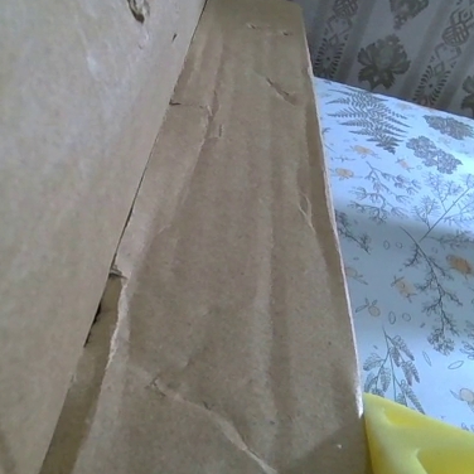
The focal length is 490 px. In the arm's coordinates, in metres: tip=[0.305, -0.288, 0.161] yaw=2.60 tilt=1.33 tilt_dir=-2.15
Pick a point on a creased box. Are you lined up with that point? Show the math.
Creased box: at (214, 324)
Where the gripper would land if it went straight down: (202, 428)
Gap right in the image ~ -0.001 m
Gap up in the image ~ 0.005 m
Image right, in the arm's axes = (cos(yaw), sin(yaw)) = (cos(2.60), sin(2.60)) = (-0.857, 0.516)
Image up, in the arm's axes = (-sin(yaw), cos(yaw)) = (-0.516, -0.857)
Move = gap right * image right + gap up * image up = -0.001 * (-0.857, 0.516) + 0.005 * (-0.516, -0.857) = (-0.002, -0.005) m
Goal = tip + move = (0.305, -0.288) + (-0.002, -0.005) = (0.303, -0.293) m
Length of the move = sqrt((-0.002)**2 + (-0.005)**2) = 0.005 m
Lined up (within 0.02 m)? 0.005 < 0.02, so yes
